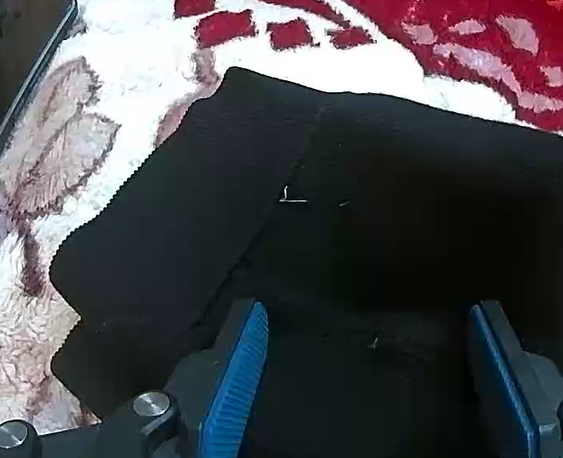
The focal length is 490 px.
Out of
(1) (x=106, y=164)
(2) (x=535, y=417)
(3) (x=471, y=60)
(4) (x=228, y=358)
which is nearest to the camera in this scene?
(2) (x=535, y=417)

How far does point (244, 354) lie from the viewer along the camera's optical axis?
0.107 metres

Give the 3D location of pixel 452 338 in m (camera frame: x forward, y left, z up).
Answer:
(0.124, -0.045, -0.030)

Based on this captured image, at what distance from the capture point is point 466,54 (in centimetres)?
20.8

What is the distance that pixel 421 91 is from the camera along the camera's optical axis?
0.200 metres

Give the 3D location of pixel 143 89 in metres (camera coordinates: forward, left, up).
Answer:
(0.205, 0.062, 0.059)

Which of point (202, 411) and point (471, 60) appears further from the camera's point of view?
point (471, 60)

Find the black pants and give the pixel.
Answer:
[451,233]

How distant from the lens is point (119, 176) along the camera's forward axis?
0.181m

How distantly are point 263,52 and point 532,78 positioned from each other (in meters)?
0.130

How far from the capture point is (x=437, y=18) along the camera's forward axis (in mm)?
230

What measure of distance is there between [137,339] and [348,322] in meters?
0.058

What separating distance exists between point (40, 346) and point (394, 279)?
119 millimetres

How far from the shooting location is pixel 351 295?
134 millimetres

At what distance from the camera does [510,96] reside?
19.4 centimetres

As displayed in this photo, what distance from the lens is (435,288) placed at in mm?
129

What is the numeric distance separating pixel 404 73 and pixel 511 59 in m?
0.057

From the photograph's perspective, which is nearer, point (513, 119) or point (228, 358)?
point (228, 358)
